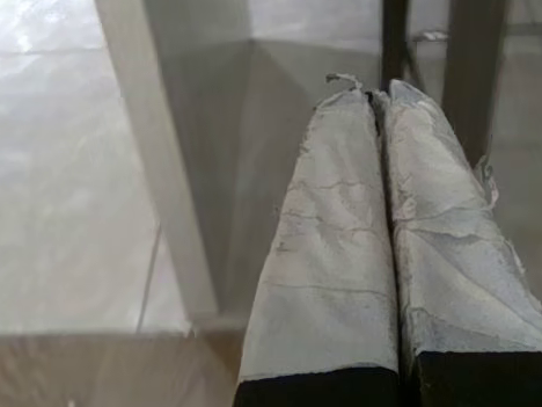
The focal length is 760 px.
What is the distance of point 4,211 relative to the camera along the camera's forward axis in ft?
3.660

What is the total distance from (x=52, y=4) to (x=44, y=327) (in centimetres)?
79.5

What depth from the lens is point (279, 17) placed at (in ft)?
4.597

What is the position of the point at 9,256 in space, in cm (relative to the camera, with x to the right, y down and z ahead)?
(-35.6, 7.1, 105.3)

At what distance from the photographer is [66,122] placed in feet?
4.083

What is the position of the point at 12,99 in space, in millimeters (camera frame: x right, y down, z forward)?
(-444, -180, 1305)

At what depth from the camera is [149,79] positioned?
67.9 cm

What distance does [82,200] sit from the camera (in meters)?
1.115

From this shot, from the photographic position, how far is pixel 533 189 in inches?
41.15

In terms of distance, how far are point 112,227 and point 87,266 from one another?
0.235ft

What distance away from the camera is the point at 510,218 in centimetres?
101.6

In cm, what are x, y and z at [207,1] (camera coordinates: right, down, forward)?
(-7.6, -24.5, 90.5)

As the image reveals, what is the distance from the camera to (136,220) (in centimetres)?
107.6

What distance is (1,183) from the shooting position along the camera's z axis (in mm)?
1156
